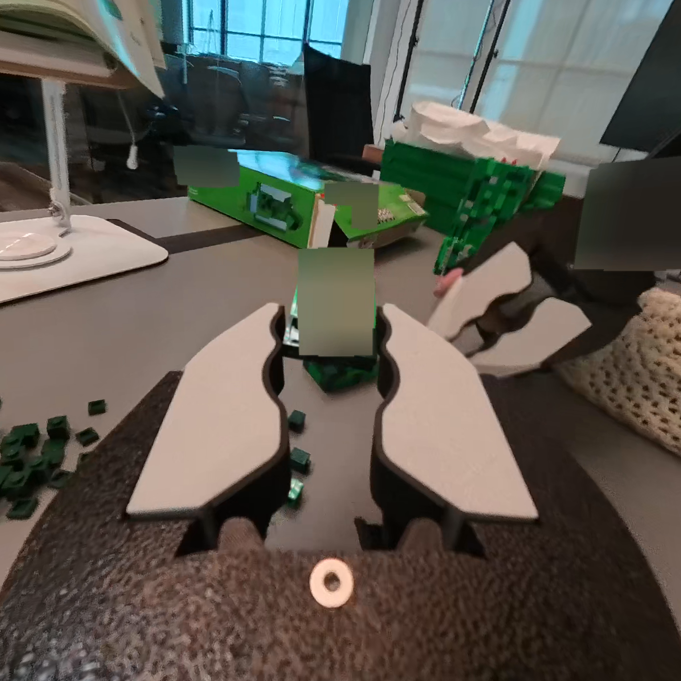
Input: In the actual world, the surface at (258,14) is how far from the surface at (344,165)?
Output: 487.7 cm
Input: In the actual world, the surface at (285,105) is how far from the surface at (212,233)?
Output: 392.0 cm
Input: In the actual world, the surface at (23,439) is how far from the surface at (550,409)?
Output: 33.5 cm
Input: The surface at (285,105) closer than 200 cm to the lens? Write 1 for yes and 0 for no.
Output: 0
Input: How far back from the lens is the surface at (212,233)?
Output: Approximately 46.4 cm.
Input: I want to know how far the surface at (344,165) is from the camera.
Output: Roughly 115.3 cm.
